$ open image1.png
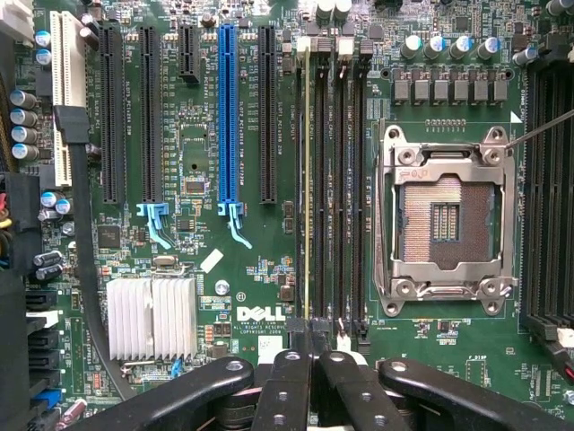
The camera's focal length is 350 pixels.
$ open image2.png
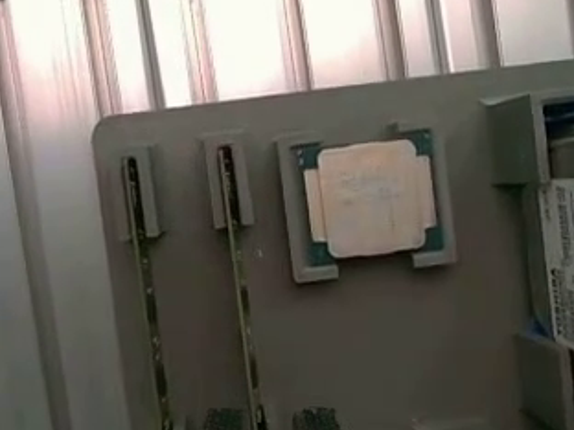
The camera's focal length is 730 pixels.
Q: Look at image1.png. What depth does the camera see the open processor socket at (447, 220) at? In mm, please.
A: 193 mm
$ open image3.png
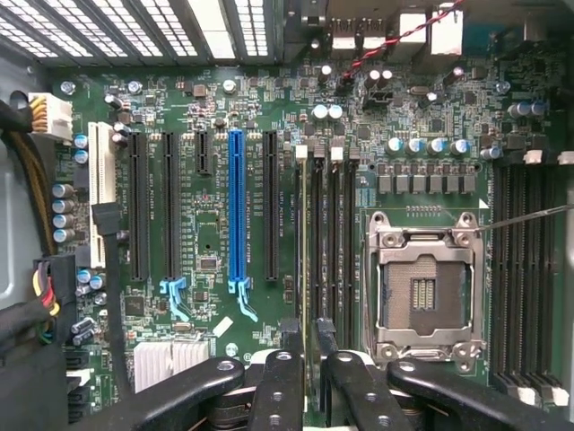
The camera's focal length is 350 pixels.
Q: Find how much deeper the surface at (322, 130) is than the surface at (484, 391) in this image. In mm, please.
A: 136 mm
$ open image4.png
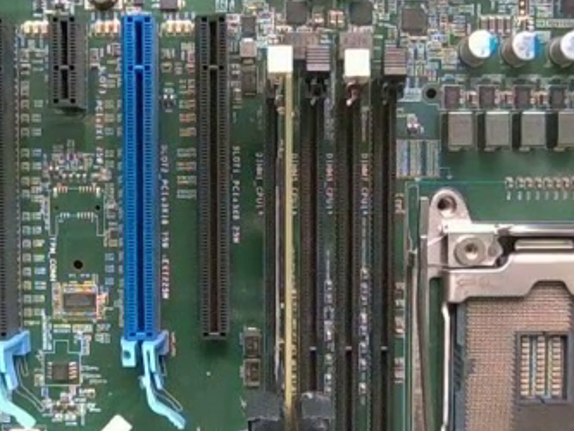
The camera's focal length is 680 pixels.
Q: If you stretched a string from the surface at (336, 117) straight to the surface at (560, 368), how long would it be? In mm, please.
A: 100 mm
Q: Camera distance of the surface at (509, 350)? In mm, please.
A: 204 mm
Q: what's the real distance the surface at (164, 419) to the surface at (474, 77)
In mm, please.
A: 137 mm
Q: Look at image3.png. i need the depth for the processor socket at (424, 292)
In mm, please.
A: 225 mm
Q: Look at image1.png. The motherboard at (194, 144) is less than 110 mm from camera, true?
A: no
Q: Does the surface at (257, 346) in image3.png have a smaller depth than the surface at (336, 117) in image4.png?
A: no
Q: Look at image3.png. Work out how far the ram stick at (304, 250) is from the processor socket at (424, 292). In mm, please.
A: 81 mm
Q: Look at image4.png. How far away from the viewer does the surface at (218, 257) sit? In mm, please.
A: 197 mm
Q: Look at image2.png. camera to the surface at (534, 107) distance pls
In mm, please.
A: 266 mm
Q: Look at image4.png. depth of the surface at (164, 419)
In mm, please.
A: 202 mm
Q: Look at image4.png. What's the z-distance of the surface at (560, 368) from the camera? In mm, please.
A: 206 mm
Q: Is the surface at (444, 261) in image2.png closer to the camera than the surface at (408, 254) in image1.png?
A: no
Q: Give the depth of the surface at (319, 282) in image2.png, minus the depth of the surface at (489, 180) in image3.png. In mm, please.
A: 72 mm
